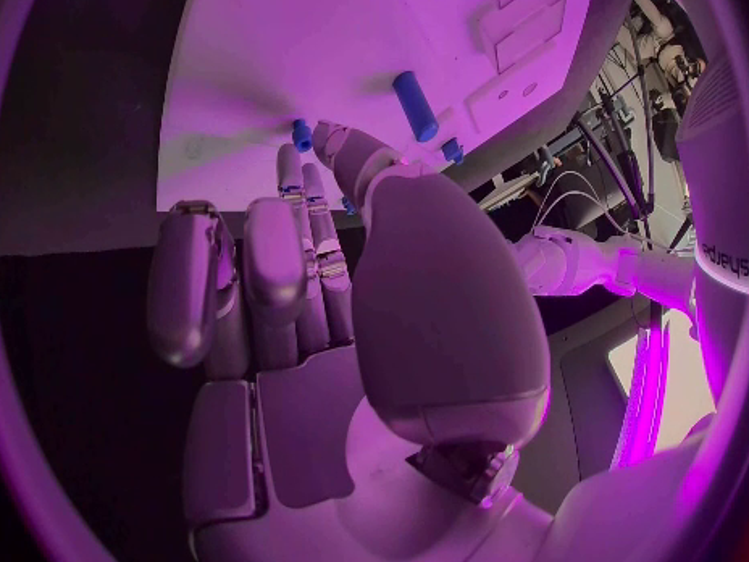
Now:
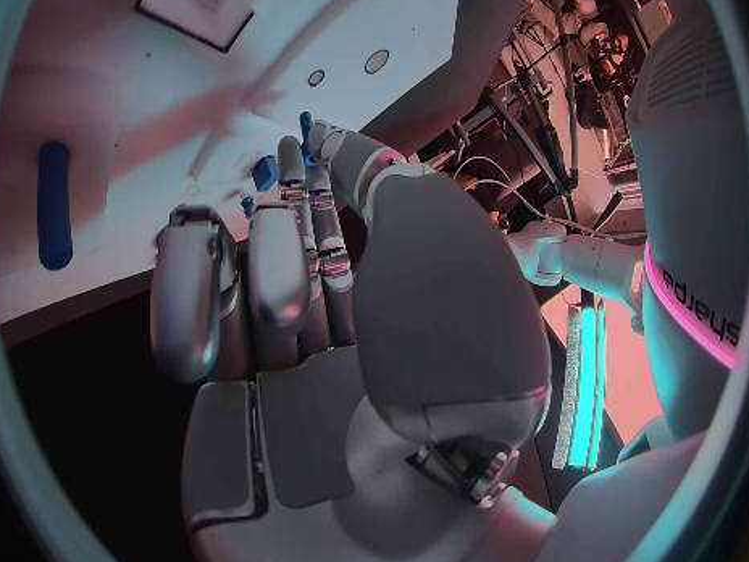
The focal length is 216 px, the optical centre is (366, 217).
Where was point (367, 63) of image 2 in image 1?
[523, 90]
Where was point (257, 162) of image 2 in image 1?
[445, 141]
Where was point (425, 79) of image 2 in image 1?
[541, 103]
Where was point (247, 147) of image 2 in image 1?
[449, 128]
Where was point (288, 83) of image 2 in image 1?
[490, 93]
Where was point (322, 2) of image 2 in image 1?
[520, 56]
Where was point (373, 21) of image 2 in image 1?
[534, 68]
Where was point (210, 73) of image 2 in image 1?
[467, 76]
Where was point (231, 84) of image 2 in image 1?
[469, 86]
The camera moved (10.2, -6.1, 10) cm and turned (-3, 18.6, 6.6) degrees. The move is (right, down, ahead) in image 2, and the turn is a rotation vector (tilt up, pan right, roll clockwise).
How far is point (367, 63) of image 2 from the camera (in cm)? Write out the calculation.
Same point in image 1: (523, 90)
Lens distortion: too large to triangulate
Depth by eye ≈ 15.2 cm
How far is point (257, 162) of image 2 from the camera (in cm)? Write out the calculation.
Same point in image 1: (445, 141)
Lens distortion: too large to triangulate
Depth by eye ≈ 18.0 cm
